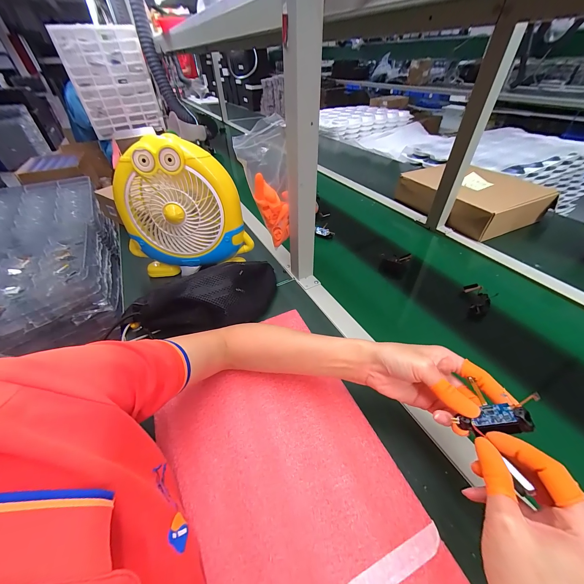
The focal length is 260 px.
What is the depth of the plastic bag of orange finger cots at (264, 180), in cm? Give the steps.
Opposite edges: (271, 114), (277, 247)
True span ≈ 25.1 cm
Apparent span = √((277 − 271)² + (247 − 114)²) = 133 px
Depth = focal length × true span / apparent span = 260 × 25.1 / 133 = 49.1 cm
